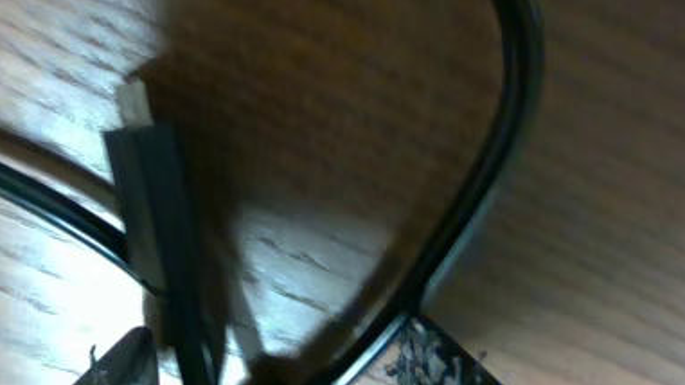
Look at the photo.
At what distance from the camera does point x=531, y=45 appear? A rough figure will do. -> 8 centimeters
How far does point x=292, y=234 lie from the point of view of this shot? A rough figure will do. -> 9 centimeters
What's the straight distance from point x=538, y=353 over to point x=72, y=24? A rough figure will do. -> 9 centimeters
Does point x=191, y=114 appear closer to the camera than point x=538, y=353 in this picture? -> yes
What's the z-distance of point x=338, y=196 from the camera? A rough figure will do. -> 9 centimeters
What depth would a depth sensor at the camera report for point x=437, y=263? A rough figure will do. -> 9 centimeters
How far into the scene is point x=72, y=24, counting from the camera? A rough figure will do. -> 7 centimeters
